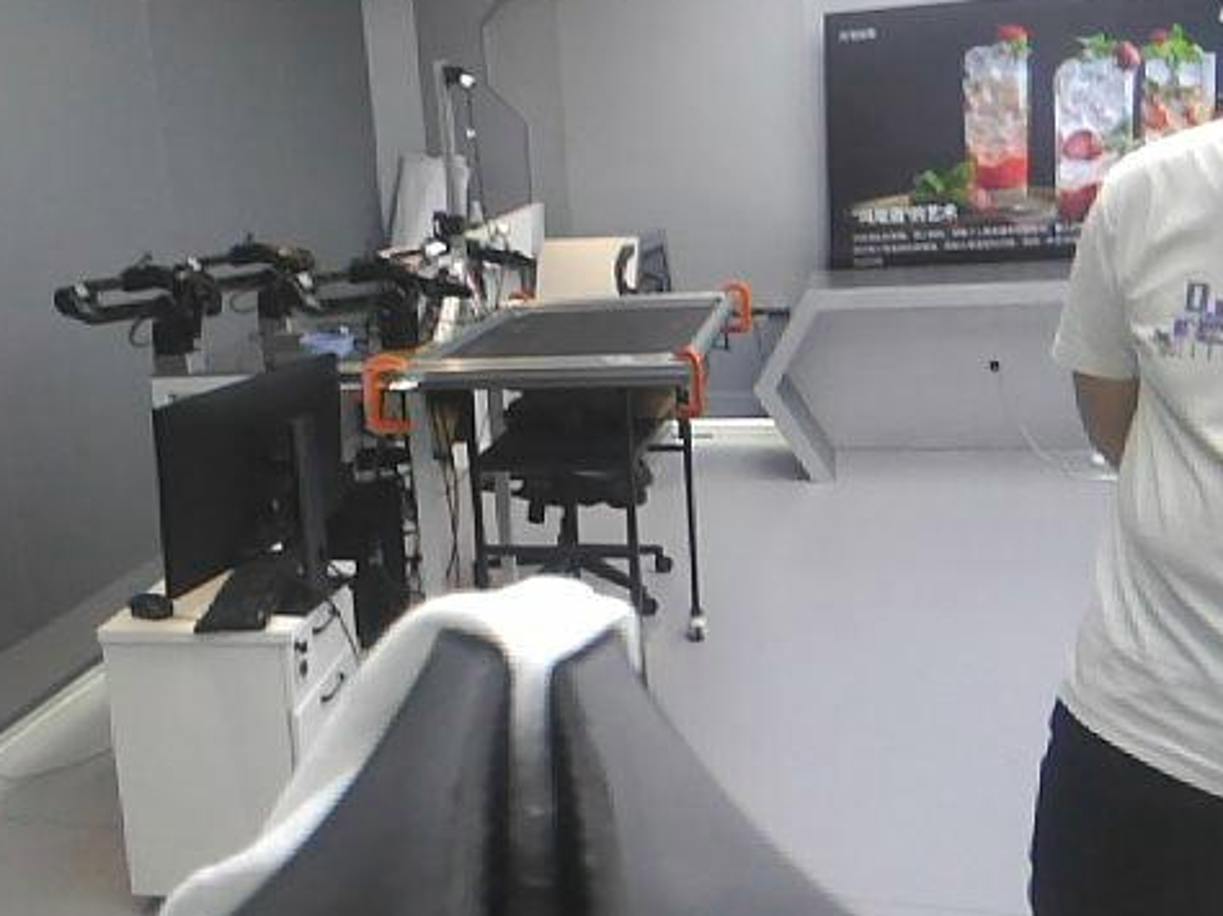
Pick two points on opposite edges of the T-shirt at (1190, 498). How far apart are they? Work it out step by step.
Physical size ≈ 66.0 cm
Opposite edges: (1190, 132), (1190, 783)
Size in pixels = 783 − 132 = 651 px
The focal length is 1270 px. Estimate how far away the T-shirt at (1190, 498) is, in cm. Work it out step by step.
Distance = focal length × physical size / size in pixels = 1270 × 66.0 / 651 = 128.8 cm
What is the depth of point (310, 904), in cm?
7.4
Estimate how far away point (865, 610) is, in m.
3.92
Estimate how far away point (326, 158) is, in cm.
535.1
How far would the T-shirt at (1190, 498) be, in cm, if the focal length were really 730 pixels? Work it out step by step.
Distance = focal length × physical size / size in pixels = 730 × 66.0 / 651 = 74.0 cm
